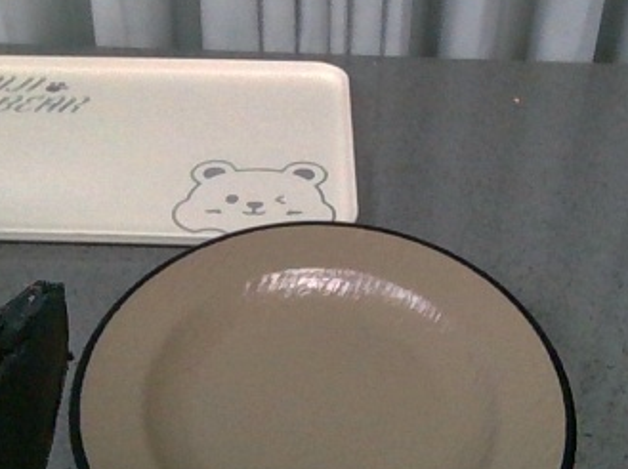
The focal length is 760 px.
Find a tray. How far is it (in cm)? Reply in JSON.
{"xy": [149, 151], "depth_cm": 59.8}
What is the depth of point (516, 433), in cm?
33.3
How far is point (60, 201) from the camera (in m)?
0.537
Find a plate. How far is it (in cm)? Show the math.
Location: (315, 403)
Endpoints: (73, 405), (571, 405)
Apparent size = 571 - 73 = 498 px
Actual size ~ 22.0 cm
Depth = focal length * actual size / apparent size = 760 * 22.0 / 498 = 33.6 cm
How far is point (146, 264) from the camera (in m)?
0.479
